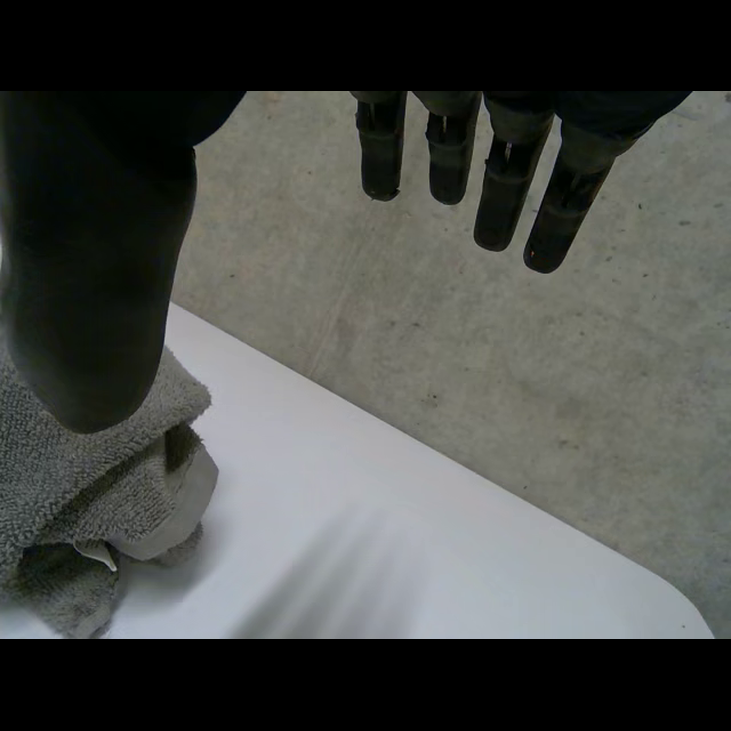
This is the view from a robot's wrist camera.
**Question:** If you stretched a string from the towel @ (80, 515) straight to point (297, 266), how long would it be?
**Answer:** 56.9 centimeters

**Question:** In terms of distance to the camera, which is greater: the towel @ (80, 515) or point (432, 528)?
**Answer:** point (432, 528)

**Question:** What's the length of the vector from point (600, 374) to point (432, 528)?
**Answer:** 33.4 centimeters

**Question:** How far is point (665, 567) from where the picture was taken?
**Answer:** 64.0 centimeters

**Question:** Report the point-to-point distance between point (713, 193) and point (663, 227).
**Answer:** 6.6 centimeters

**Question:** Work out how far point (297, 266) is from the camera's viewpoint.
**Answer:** 77.3 centimeters

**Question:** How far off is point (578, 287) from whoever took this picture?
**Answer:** 63.6 centimeters

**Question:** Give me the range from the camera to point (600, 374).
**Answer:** 64.0 centimeters

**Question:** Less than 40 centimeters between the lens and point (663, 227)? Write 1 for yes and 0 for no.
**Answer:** 0

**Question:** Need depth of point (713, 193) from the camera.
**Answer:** 57.2 centimeters

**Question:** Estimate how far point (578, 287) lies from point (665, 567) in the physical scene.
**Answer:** 42.1 centimeters

